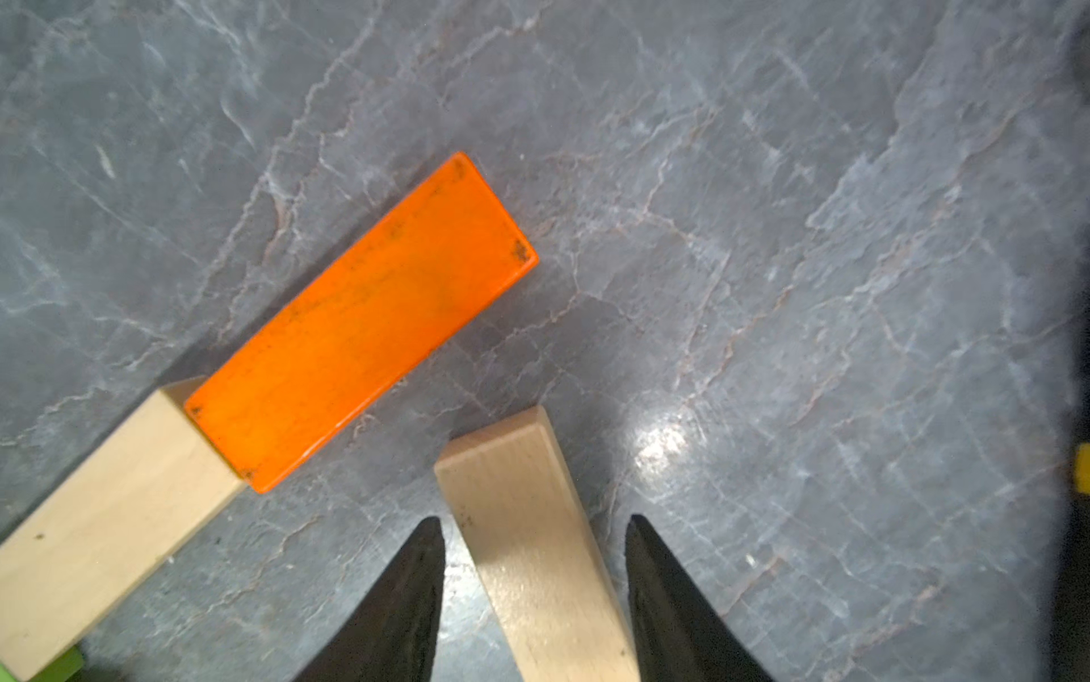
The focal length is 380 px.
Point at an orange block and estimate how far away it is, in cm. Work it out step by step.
Position in the image: (444, 254)
Endpoints: (217, 448), (501, 204)
Size in pixels = √((501 − 217)² + (448 − 204)²) = 374 px
True size ≈ 9.0 cm
Distance from the camera = focal length × true size ÷ size in pixels = 380 × 9.0 ÷ 374 = 9.1 cm
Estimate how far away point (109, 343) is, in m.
0.107
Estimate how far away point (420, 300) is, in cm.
8.9
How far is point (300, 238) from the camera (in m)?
0.102
